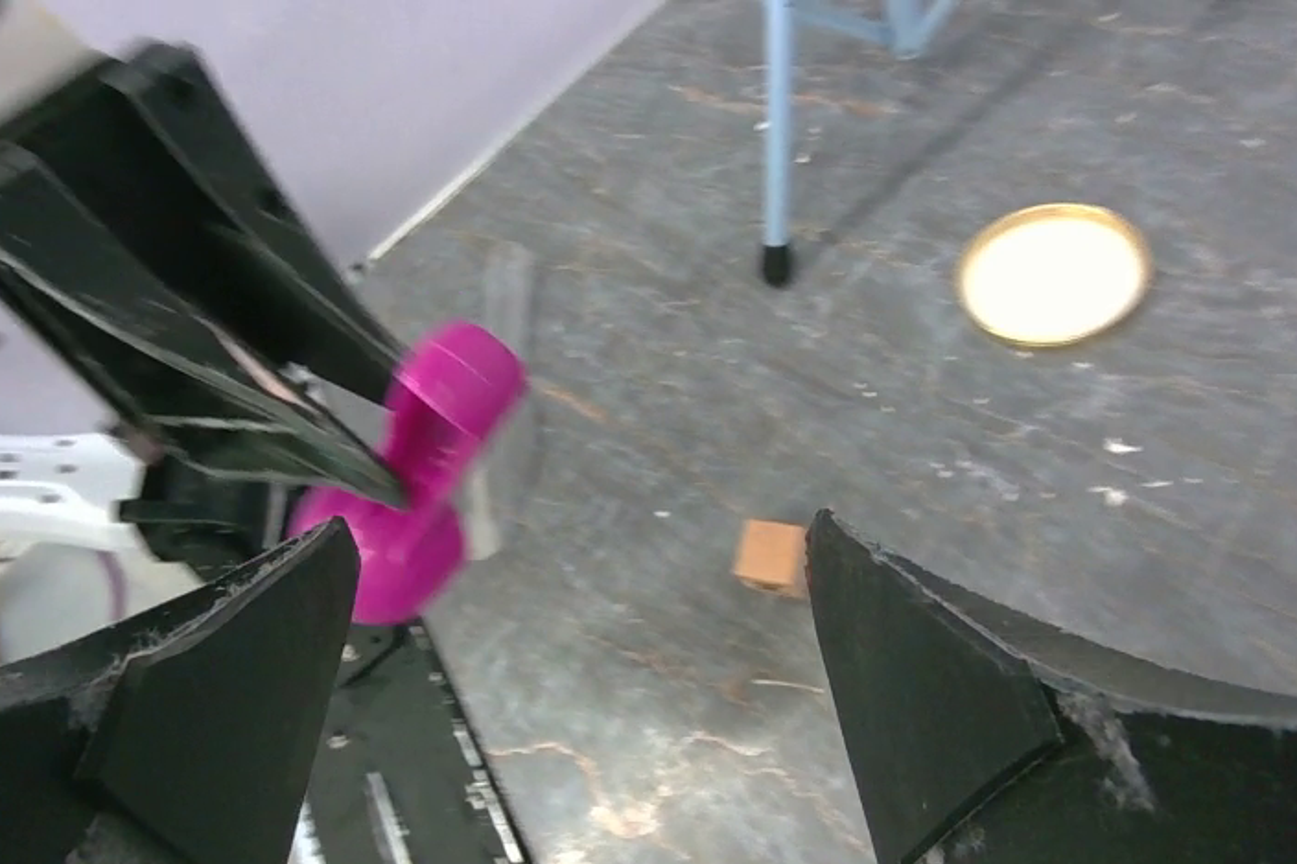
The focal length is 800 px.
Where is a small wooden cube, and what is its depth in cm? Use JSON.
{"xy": [772, 544], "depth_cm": 39.3}
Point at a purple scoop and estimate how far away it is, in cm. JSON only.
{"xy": [457, 387], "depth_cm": 16.5}
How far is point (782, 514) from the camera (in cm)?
42.9
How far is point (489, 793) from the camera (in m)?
0.437
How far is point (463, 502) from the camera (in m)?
0.520
